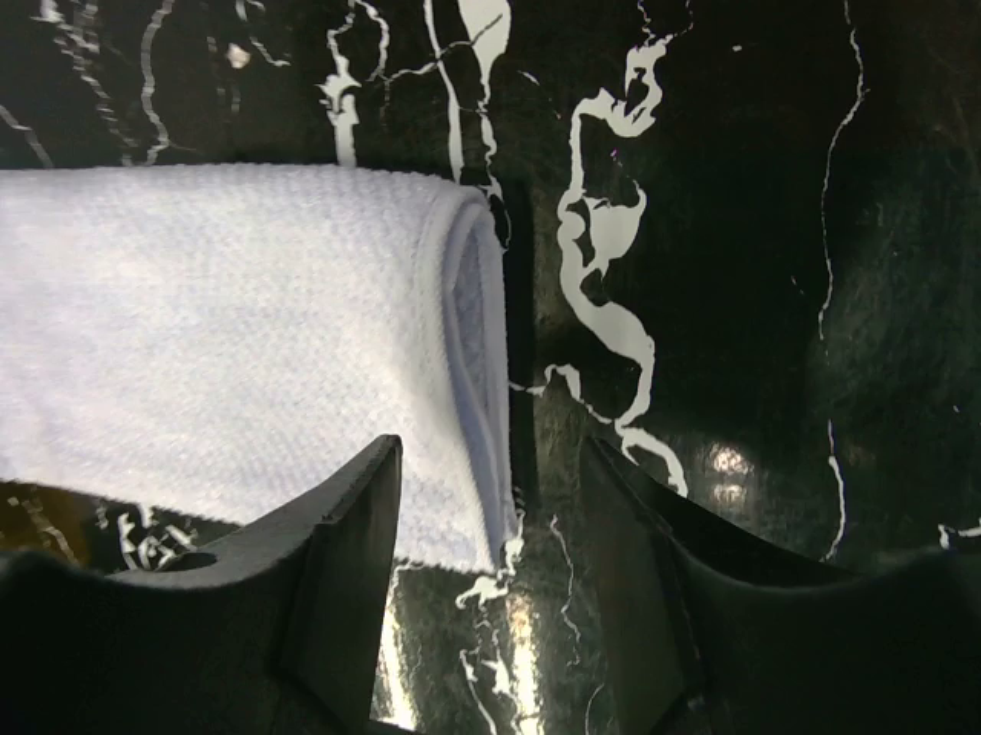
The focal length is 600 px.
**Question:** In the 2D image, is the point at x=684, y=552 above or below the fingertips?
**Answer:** In the 2D image, the point at x=684, y=552 is below the fingertips.

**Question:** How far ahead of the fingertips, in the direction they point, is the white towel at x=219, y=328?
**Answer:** Looks like 0.055 metres.

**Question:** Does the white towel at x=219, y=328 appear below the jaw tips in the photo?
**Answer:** Nope.

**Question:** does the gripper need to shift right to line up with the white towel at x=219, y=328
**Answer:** nope

